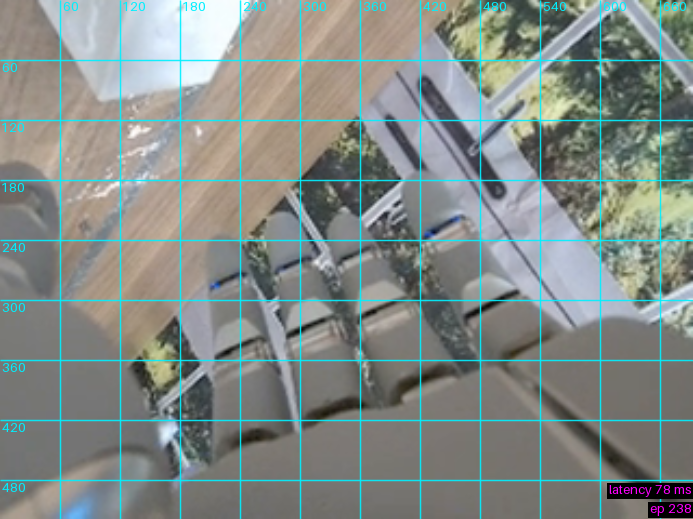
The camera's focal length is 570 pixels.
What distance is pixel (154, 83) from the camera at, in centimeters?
21.2 centimeters
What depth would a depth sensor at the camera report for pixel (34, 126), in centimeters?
26.2 centimeters
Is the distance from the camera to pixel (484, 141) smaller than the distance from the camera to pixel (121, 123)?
no
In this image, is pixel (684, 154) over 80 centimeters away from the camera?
no
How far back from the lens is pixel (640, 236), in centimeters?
48.3 centimeters
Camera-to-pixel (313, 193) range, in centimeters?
63.0 centimeters
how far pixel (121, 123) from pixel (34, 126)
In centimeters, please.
5.7 centimeters
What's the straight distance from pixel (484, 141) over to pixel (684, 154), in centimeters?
14.3 centimeters
